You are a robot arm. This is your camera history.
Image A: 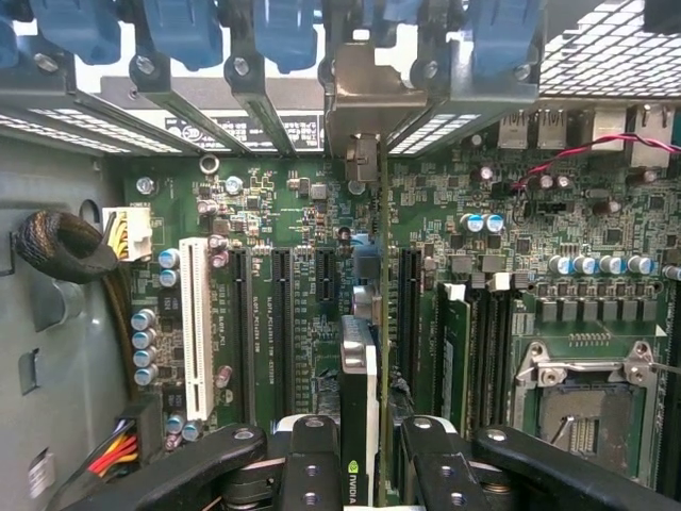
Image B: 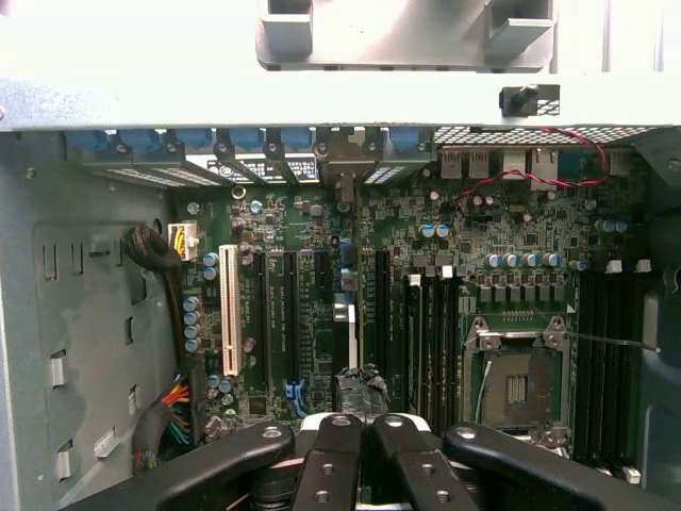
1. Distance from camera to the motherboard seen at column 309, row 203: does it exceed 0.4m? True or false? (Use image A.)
false
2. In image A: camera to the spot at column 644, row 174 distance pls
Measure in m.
0.196m
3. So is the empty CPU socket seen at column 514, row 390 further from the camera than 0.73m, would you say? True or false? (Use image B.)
false
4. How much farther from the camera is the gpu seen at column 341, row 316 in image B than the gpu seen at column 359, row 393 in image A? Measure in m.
0.088m
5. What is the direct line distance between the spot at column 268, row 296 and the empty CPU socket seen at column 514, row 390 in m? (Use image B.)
0.185m
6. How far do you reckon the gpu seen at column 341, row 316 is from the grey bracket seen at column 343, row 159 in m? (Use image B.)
0.085m
